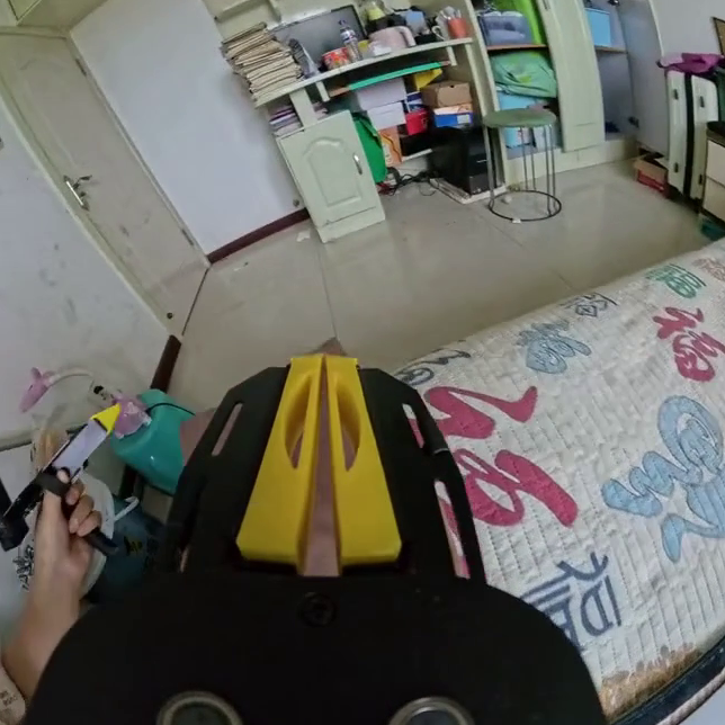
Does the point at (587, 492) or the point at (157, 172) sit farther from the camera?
The point at (157, 172) is further away.
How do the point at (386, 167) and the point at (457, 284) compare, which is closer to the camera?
The point at (457, 284) is closer.
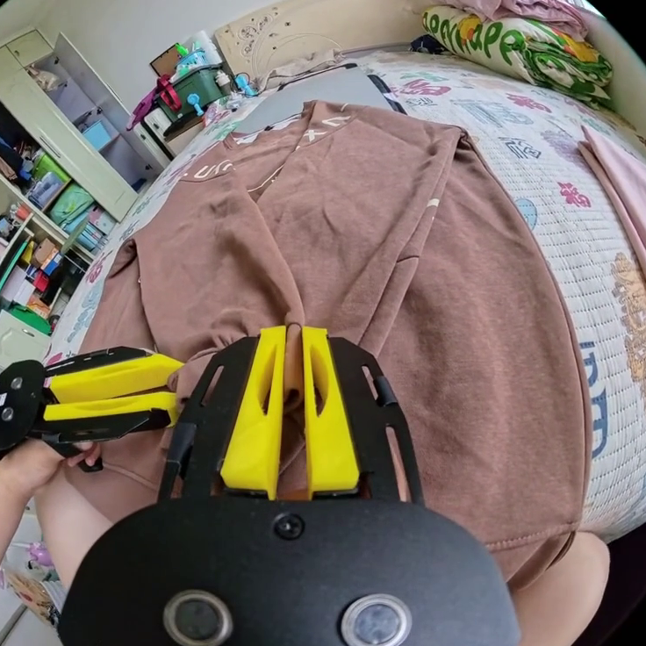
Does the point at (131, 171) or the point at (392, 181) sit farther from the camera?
The point at (131, 171) is further away.
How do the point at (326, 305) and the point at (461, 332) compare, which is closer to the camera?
The point at (461, 332) is closer.
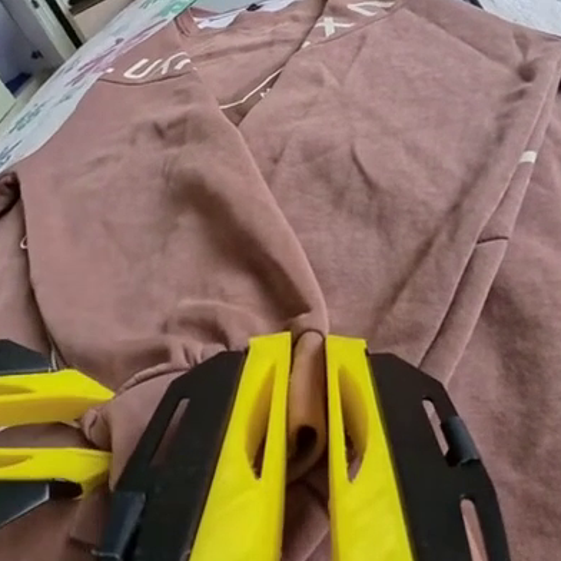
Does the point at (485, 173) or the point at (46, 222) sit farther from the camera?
The point at (46, 222) is further away.
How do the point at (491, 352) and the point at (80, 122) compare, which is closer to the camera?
The point at (491, 352) is closer.
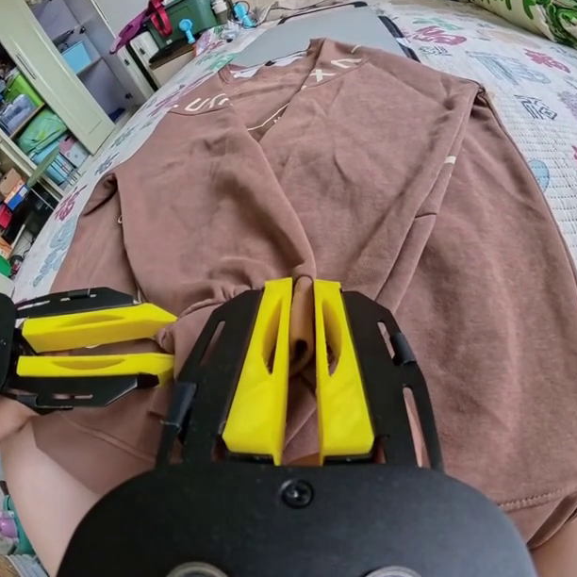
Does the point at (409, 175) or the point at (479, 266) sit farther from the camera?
The point at (409, 175) is further away.
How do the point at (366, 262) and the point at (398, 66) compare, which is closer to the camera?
The point at (366, 262) is closer.
